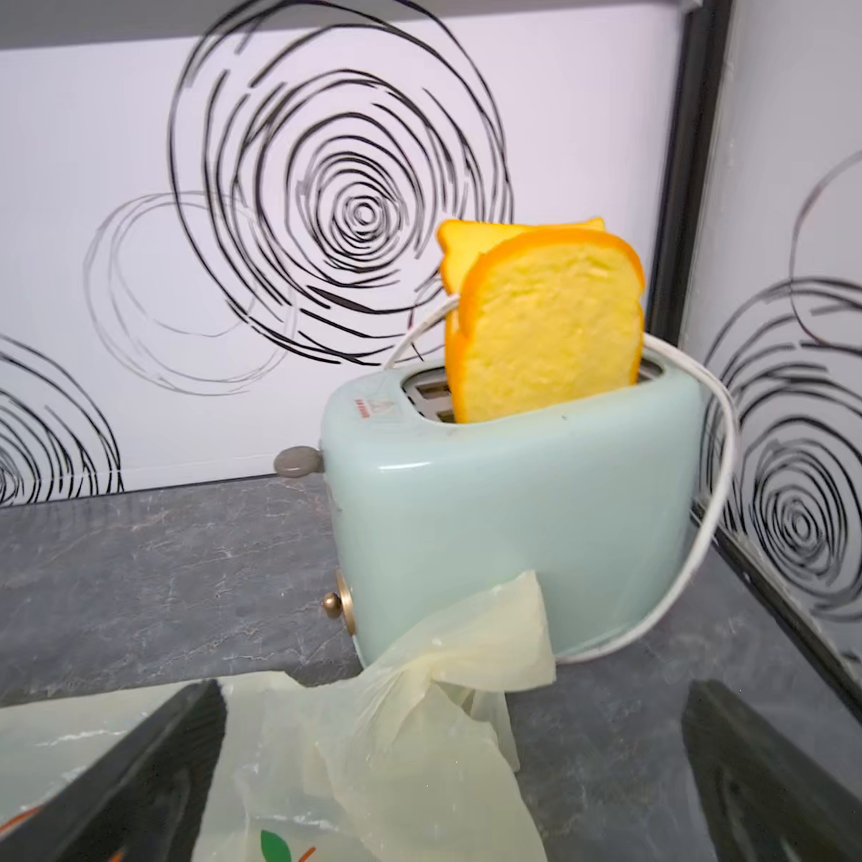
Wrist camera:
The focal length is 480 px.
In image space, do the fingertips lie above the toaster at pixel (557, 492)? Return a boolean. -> False.
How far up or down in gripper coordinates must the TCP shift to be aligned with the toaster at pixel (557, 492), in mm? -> Shift 48 millimeters down.
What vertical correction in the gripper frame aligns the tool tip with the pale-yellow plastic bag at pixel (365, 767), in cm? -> It's 12.1 centimeters down in the gripper's frame.
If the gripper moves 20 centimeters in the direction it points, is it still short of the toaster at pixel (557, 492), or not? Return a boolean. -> false
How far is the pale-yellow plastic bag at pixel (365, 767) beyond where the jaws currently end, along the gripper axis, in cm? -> About 5.9 centimeters, forward only.
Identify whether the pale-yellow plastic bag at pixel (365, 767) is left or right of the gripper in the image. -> I'd say left.
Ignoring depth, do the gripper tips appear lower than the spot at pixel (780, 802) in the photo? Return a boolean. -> False.
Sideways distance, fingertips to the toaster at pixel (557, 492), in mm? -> From here, 50 millimeters right.
